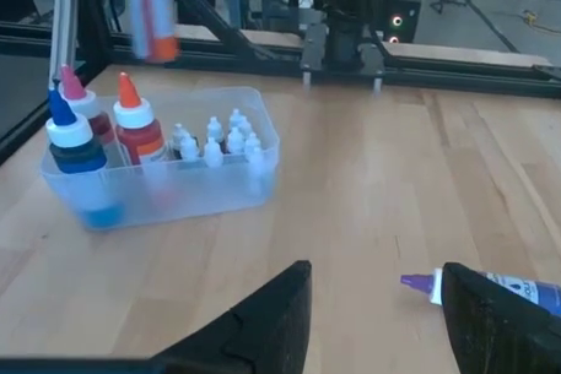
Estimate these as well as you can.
Question: Required end-effector translation to the bottle located at (80, 97)? (Unit: inches)
Answer: You'd move 8.4 in to the left, 1.5 in up and 8.8 in forward.

